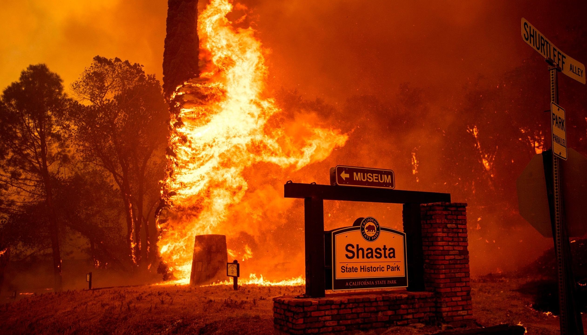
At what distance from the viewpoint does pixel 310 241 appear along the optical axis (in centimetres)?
799

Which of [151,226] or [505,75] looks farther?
[151,226]

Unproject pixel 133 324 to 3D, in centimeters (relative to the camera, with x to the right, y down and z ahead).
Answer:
(-372, 366, 1017)

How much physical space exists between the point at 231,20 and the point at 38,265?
983 inches

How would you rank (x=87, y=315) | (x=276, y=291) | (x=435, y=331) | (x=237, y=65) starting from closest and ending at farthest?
(x=435, y=331), (x=87, y=315), (x=276, y=291), (x=237, y=65)

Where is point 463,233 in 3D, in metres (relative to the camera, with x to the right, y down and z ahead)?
(3.56, 1.39, 9.18)

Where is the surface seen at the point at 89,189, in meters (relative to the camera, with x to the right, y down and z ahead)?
(-16.67, 1.76, 35.78)

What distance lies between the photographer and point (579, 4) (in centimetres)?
2572

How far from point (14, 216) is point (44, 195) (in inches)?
99.8

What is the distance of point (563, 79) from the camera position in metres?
26.0

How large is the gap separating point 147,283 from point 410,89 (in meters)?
23.1

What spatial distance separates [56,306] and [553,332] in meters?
13.6

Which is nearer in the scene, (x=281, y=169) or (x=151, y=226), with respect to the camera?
(x=281, y=169)

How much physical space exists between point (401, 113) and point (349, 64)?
5.43 metres

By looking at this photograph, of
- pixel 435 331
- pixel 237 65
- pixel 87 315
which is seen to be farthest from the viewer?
pixel 237 65

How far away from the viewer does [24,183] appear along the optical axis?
33.3 m

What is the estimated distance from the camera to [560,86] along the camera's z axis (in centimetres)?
2547

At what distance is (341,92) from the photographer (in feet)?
106

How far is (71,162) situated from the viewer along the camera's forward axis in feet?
117

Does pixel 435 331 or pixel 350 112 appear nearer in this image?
pixel 435 331

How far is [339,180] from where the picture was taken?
8.35 m

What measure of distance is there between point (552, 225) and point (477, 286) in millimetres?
13054

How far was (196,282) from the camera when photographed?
19094 millimetres
